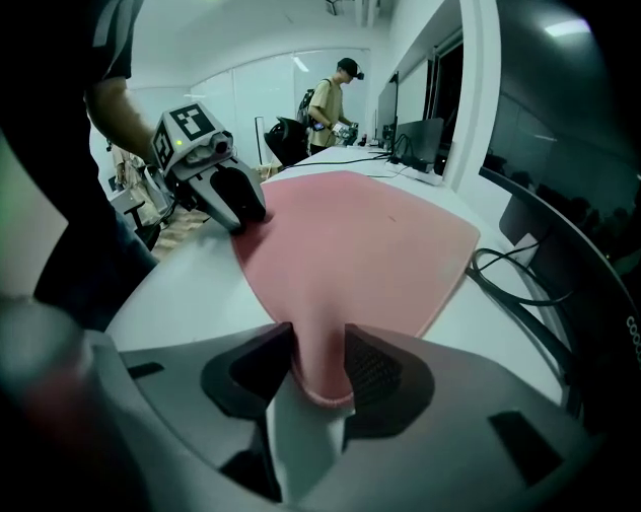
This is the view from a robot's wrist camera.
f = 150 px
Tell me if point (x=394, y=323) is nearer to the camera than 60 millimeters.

Nope

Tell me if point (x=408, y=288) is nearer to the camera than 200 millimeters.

Yep

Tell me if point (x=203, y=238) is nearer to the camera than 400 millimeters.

Yep

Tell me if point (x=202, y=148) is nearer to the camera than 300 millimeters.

Yep

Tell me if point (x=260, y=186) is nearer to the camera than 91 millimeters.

Nope

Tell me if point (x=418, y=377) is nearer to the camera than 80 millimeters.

Yep

